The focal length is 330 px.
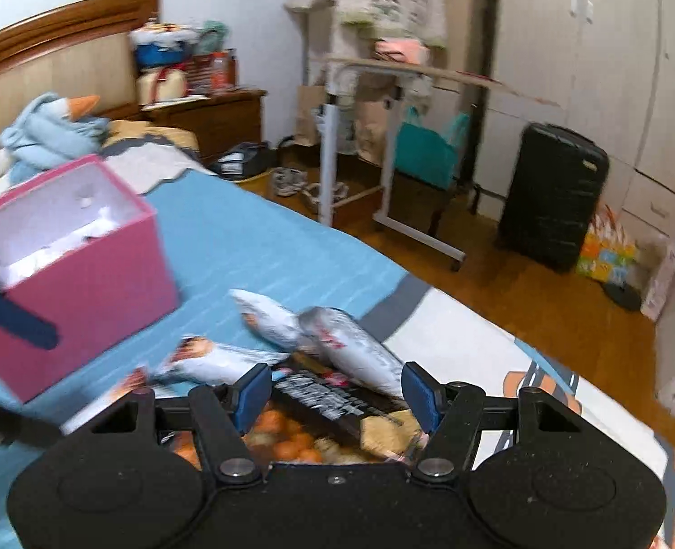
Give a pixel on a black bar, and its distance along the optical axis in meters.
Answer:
[323,392], 0.206 meters

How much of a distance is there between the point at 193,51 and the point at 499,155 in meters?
1.378

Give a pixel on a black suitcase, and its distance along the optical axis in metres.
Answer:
(552, 193), 1.047 metres

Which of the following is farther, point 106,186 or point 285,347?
point 106,186

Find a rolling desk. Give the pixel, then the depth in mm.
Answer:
[385, 71], 672 mm

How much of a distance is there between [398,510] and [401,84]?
1193 mm

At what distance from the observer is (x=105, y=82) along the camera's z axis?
2.832 ft

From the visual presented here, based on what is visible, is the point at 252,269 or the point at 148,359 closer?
the point at 148,359

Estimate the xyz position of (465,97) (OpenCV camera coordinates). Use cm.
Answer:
(60.2, -84.5, 135.5)

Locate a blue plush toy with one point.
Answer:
(56, 125)

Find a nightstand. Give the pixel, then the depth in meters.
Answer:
(209, 116), 1.055 meters

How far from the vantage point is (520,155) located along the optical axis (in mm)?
1071

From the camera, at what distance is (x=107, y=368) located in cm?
24.1

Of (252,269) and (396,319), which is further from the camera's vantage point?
(252,269)

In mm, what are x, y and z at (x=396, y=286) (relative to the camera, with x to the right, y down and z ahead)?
(62, 12, 347)

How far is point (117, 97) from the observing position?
924 mm

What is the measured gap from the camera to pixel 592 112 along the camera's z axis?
3.093ft

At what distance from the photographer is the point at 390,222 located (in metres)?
1.263

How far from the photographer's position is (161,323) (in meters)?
0.289

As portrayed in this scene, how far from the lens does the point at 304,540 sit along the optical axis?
3.6cm

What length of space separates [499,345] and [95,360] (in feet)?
1.249

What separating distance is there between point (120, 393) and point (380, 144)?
54.13 inches
